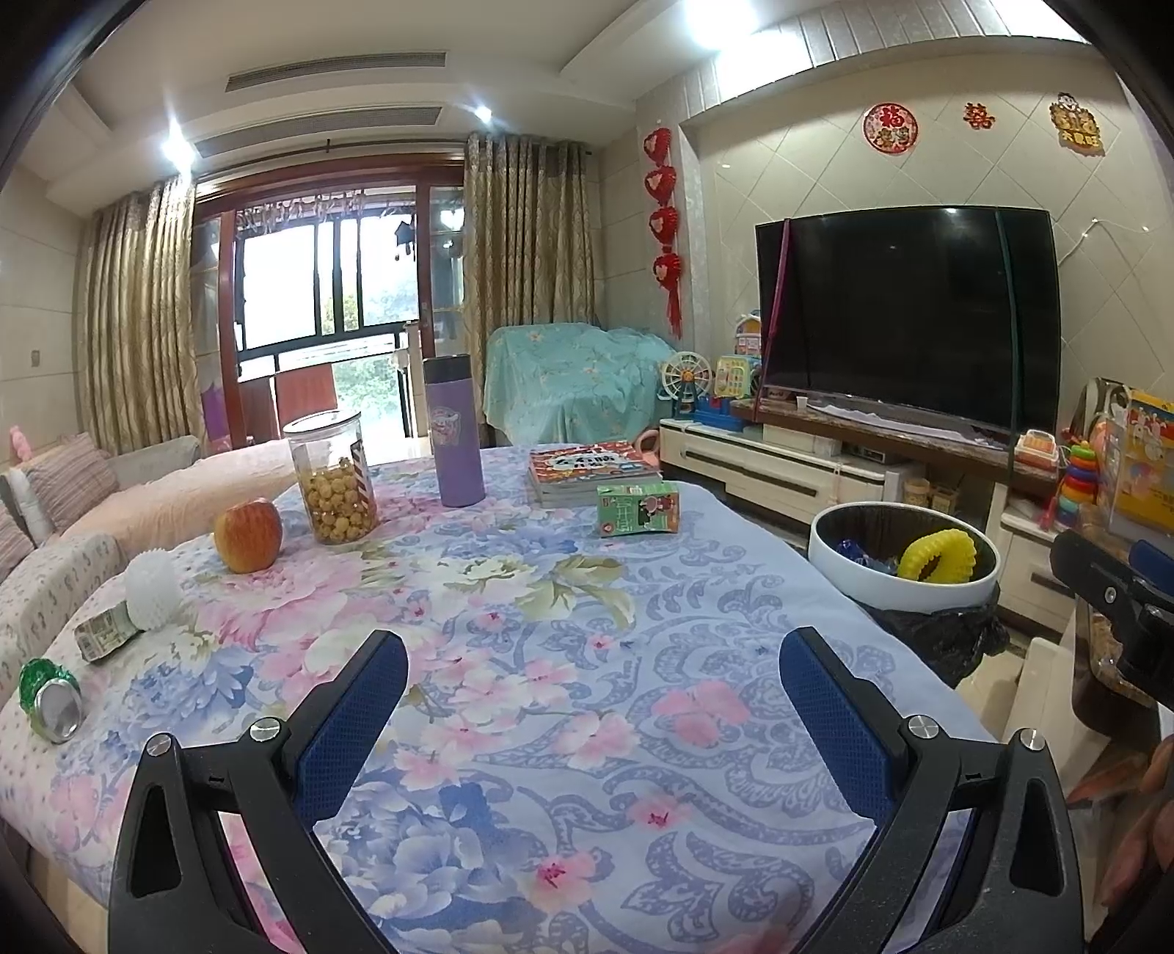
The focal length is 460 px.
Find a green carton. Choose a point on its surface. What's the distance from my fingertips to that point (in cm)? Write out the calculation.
Where the fingertips would meet: pixel (586, 617), depth ~ 13.1 cm
Green carton: pixel (637, 508), depth ~ 45.8 cm
Forward = object depth - fingertip depth = 45.8 - 13.1 = 32.7 cm
Right of the fingertips ~ 5.0 cm
Down from the fingertips ~ -2.4 cm
Straight-line distance = sqrt(forward**2 + right**2 + down**2) = sqrt(32.7**2 + 5.0**2 + (-2.4)**2) = 33.2 cm
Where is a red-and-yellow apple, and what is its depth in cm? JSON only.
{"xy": [248, 534], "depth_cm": 39.6}
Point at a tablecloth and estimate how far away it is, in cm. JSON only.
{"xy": [514, 632], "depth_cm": 32.2}
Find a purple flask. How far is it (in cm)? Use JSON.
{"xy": [453, 431], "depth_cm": 52.2}
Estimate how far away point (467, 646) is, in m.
0.308
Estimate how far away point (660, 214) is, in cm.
189.0
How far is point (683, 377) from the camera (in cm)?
188.9
